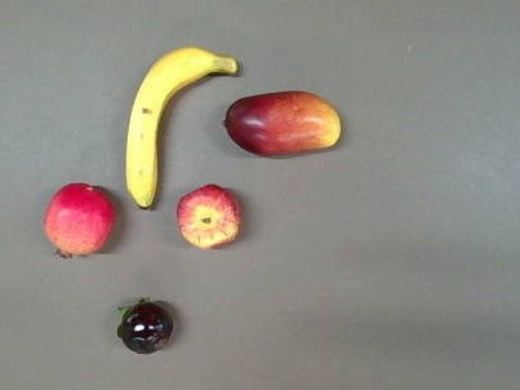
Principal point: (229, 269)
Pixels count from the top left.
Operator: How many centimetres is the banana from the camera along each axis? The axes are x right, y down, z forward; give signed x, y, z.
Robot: (-5.2, -21.7, 53.4)
